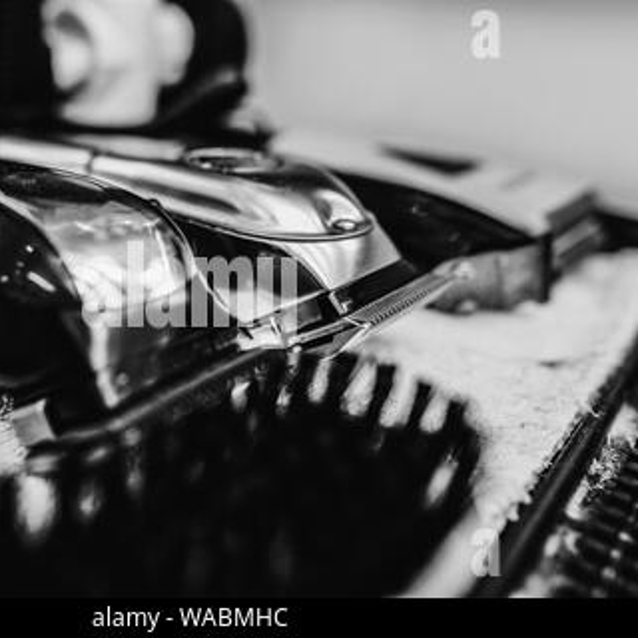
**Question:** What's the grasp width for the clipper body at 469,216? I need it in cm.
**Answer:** 4.2 cm.

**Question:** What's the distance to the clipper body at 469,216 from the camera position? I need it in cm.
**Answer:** 32.6 cm.

